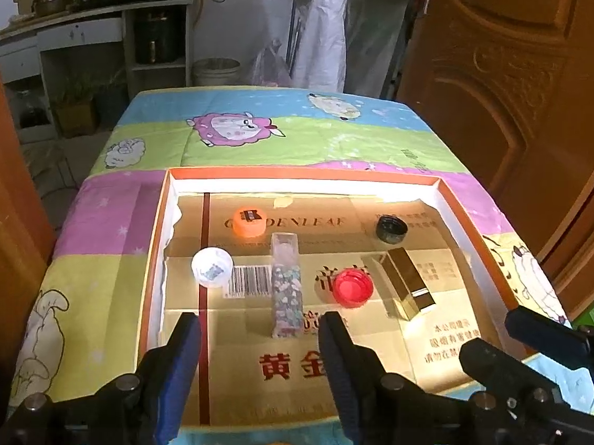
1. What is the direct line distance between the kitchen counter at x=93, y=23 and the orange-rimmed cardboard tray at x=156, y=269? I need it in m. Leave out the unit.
1.594
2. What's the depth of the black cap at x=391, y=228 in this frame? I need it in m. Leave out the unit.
0.286
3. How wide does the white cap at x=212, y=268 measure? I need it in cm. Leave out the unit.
3.1
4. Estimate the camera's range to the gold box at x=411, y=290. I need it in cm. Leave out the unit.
23.1
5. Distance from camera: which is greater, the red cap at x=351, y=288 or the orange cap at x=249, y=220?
orange cap
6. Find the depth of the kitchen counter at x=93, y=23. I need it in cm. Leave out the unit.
115.4
